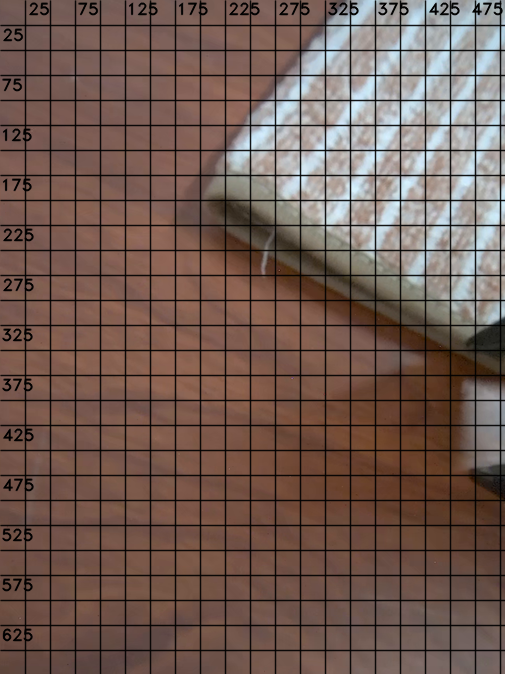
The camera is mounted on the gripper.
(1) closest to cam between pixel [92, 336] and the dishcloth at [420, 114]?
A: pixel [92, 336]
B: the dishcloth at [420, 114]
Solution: A
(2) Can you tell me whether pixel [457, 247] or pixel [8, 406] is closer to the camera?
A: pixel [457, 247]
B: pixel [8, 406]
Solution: B
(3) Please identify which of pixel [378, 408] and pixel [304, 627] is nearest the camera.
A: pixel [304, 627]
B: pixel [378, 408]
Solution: A
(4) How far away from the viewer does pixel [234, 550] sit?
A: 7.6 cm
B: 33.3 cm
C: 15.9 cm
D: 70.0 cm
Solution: A
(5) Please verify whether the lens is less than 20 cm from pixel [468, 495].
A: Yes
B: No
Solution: A
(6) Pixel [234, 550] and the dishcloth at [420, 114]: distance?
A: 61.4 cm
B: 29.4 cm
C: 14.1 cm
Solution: C
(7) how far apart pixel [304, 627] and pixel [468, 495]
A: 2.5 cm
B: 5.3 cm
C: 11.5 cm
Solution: B
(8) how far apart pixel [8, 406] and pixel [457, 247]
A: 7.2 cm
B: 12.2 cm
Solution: B
